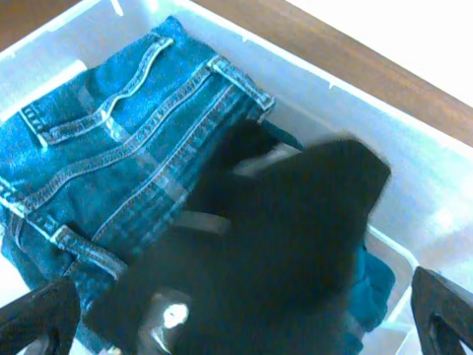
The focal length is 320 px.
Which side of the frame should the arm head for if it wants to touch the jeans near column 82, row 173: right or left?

left

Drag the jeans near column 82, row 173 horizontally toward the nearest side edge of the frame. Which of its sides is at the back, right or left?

right

